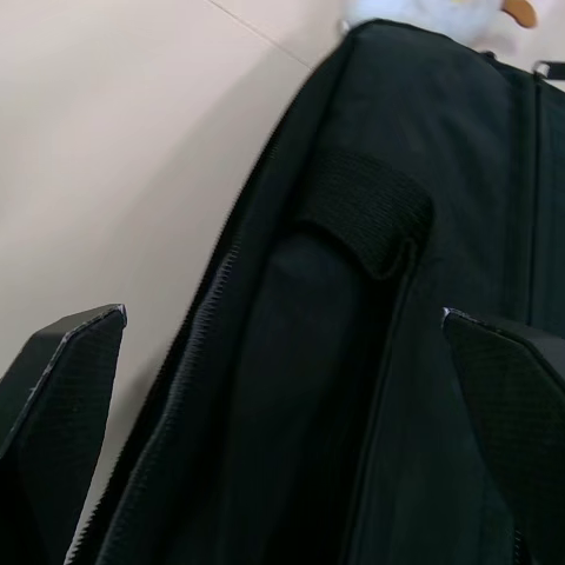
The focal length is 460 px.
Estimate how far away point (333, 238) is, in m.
0.146
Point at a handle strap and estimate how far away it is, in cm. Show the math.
Position in the image: (365, 212)
Edges: (313, 168), (418, 250)
Apparent size = √((418 - 313)² + (250 - 168)²) = 133 px
Physical size ≈ 4.5 cm
Depth = focal length · physical size / apparent size = 460 · 4.5 / 133 = 15.6 cm
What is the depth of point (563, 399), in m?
0.064
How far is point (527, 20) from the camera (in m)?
0.232
